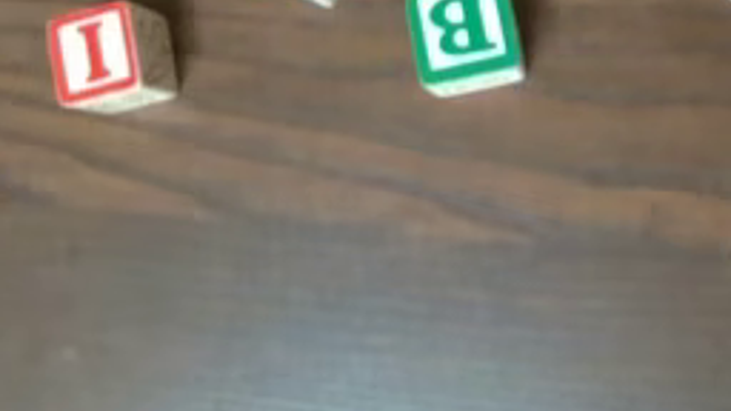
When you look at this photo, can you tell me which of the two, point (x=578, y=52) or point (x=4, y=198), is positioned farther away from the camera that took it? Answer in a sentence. The more distant is point (x=4, y=198).
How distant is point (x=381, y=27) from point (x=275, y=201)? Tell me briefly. ~6.9cm
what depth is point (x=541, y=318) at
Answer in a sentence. Point (x=541, y=318) sits about 29.7cm away.
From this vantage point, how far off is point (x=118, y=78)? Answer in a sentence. The depth is 29.8cm.
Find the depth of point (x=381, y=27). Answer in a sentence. Its depth is about 30.9cm.
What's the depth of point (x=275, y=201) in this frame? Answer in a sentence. The camera is 31.7cm from point (x=275, y=201).
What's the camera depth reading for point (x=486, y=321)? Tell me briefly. Close to 30.1cm.
